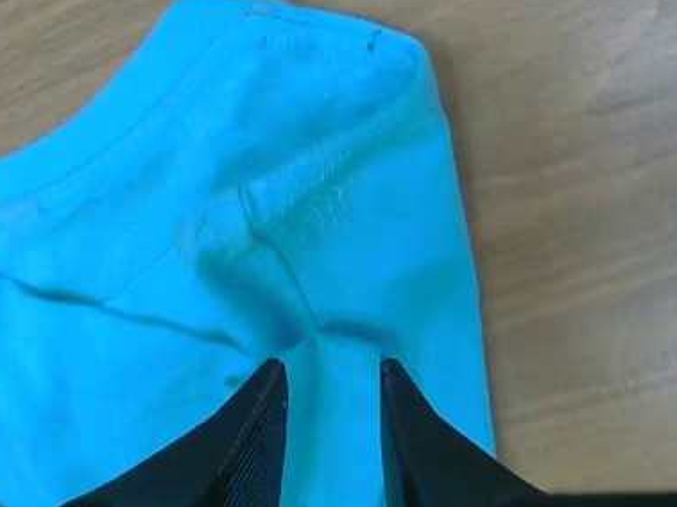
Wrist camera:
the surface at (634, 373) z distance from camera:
0.184 meters
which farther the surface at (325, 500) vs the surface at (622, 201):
the surface at (325, 500)
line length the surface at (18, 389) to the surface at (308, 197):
0.124 meters
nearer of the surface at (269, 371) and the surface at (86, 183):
the surface at (269, 371)
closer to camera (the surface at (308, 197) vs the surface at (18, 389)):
the surface at (308, 197)
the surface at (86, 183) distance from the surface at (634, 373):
0.165 meters
